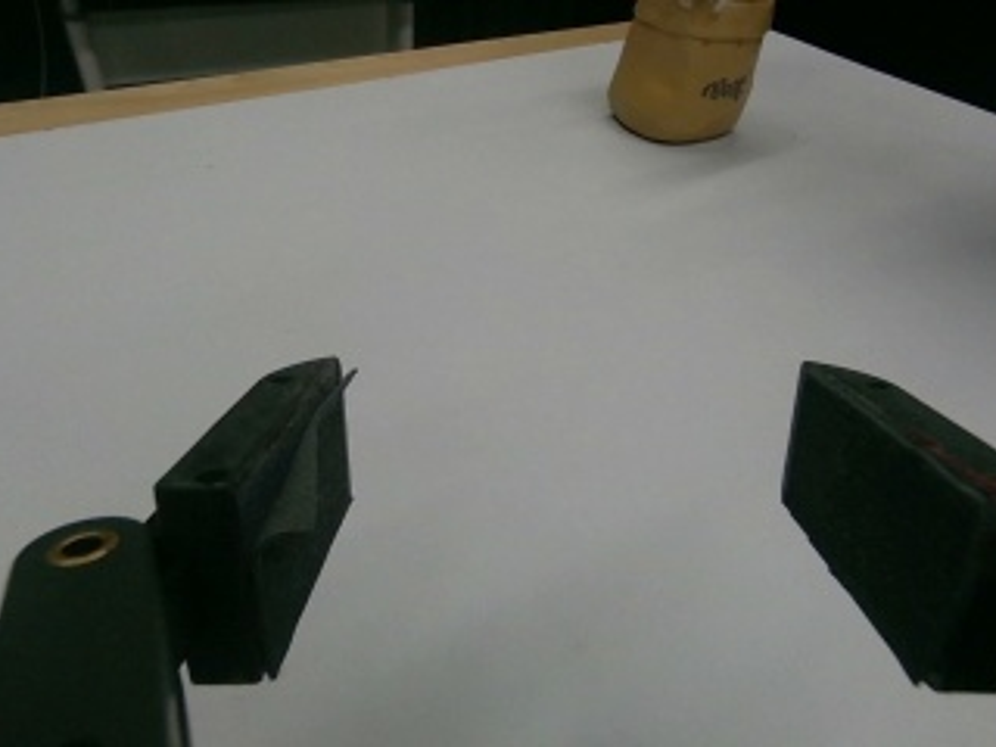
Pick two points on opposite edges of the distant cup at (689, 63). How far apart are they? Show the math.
Physical span ≈ 8.0 cm
Opposite edges: (624, 44), (753, 83)
Span in pixels = √((753 - 624)² + (83 - 44)²) = 135 px
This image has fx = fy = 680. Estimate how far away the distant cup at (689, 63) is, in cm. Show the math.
Depth = focal length × physical span / span in pixels = 680 × 8.0 / 135 = 40.3 cm
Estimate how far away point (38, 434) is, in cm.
20.1
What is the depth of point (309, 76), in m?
0.484
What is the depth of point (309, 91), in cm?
41.8
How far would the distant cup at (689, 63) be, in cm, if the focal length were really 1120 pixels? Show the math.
Depth = focal length × physical span / span in pixels = 1120 × 8.0 / 135 = 66.4 cm
